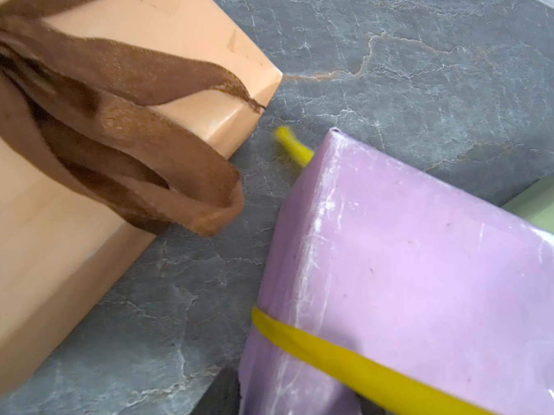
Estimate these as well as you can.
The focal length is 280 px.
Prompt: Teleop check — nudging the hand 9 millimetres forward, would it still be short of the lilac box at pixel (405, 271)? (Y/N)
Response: Y

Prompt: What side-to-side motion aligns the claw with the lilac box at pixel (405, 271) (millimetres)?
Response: It's 41 millimetres to the right.

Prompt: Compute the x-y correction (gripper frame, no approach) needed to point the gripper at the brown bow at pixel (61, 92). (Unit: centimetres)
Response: The gripper should go 7.5 centimetres to the left and 8.4 centimetres up.

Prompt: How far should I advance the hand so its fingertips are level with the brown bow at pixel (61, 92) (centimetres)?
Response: 3.6 centimetres along the approach axis.

